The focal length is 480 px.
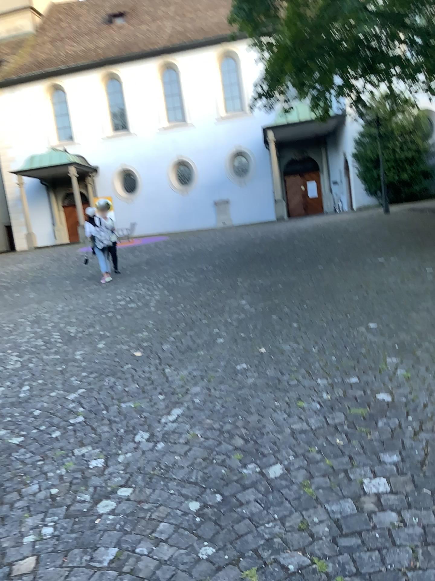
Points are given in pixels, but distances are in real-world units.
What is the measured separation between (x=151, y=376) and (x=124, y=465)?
1.29m

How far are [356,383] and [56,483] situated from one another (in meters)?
1.86

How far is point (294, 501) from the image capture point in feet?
6.80

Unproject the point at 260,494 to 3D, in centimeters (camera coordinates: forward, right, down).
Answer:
(216, 20, 94)

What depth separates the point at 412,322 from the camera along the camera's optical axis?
410 centimetres

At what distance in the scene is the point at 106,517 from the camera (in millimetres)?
2184

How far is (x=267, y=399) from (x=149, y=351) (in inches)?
66.9

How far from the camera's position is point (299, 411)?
287cm

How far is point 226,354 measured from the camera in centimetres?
411

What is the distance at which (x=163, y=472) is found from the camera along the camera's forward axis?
247 cm

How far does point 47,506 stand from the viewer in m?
2.35

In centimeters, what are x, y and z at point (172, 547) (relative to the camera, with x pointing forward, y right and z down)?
(193, -18, 105)

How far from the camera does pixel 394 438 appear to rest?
241 cm

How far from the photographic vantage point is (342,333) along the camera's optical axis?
13.5ft

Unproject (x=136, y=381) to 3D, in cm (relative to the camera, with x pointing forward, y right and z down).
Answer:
(382, -64, 77)

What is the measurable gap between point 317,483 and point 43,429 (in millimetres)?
1933

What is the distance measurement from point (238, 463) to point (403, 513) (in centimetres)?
83
